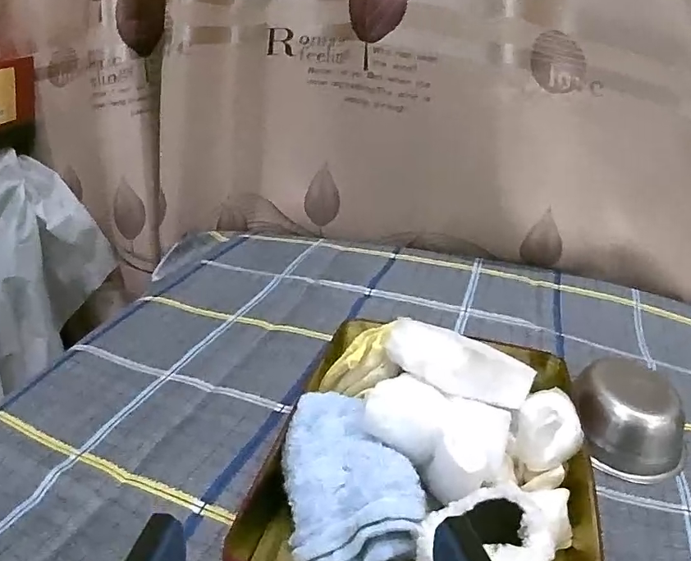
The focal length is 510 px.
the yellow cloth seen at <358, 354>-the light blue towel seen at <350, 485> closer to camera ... the light blue towel
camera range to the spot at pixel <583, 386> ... 0.354 meters
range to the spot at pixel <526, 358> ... 0.360 meters
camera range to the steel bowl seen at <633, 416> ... 0.313 meters
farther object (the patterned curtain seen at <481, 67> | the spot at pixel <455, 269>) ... the spot at pixel <455, 269>
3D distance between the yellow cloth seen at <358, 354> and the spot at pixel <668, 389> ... 0.257 meters
